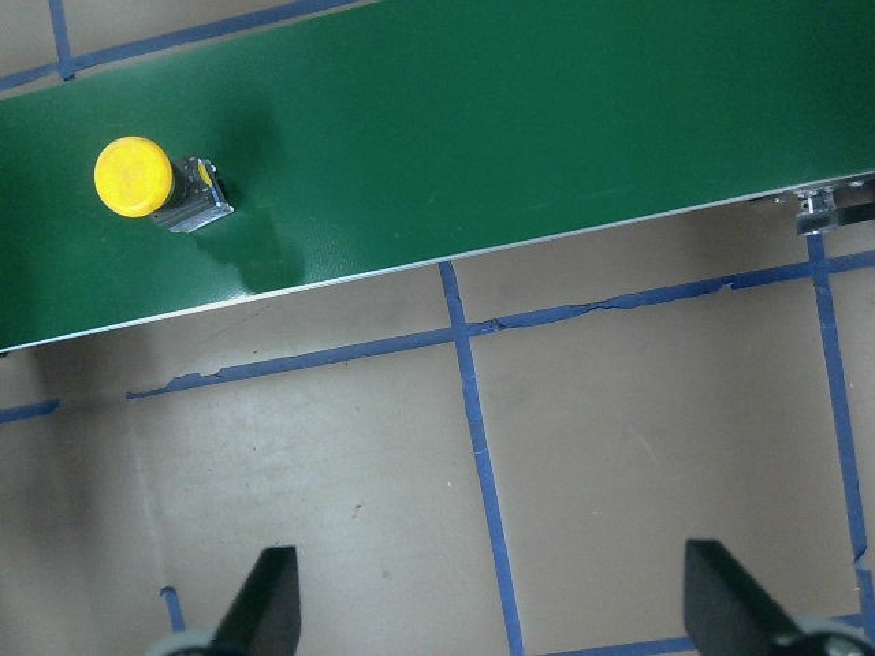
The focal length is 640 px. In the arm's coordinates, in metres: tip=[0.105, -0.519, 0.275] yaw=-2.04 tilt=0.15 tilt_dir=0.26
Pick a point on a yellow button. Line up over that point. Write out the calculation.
Yellow button: pixel (131, 170)
Spot straight below the gripper: (500, 410)
Error right in the image ≈ -0.170 m
Error up in the image ≈ 0.136 m
Image right, in the arm's axes = (cos(yaw), sin(yaw)) = (cos(-2.04), sin(-2.04)) = (-0.452, -0.892)
Image up, in the arm's axes = (-sin(yaw), cos(yaw)) = (0.892, -0.452)
Move = error right × image right + error up × image up = -0.170 × (-0.452, -0.892) + 0.136 × (0.892, -0.452) = (0.198, 0.090) m
Target = tip + move = (0.105, -0.519) + (0.198, 0.090) = (0.303, -0.429) m
Distance to move = √(0.198² + 0.090²) = 0.217 m
Lined up to begin with (within 0.02 m)? 0.217 ≥ 0.02, so no
